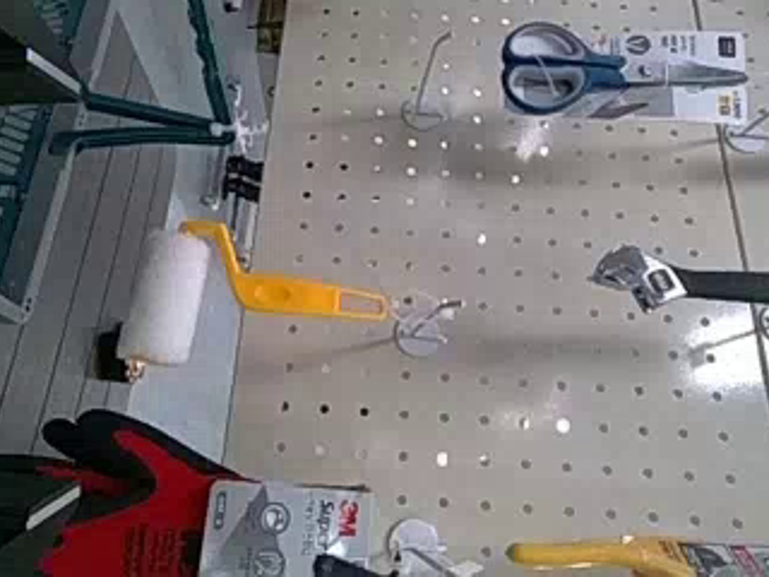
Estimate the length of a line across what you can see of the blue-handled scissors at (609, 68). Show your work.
Physical span ≈ 15.6 cm
Edges: (505, 68), (722, 68)
Span in pixels = 722 - 505 = 217 px
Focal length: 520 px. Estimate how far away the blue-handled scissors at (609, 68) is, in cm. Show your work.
Depth = focal length × physical span / span in pixels = 520 × 15.6 / 217 = 37.4 cm
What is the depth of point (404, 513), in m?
0.355
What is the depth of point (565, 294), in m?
0.406
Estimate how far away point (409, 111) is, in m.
0.461
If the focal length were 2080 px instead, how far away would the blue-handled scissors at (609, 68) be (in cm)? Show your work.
Depth = focal length × physical span / span in pixels = 2080 × 15.6 / 217 = 149.5 cm
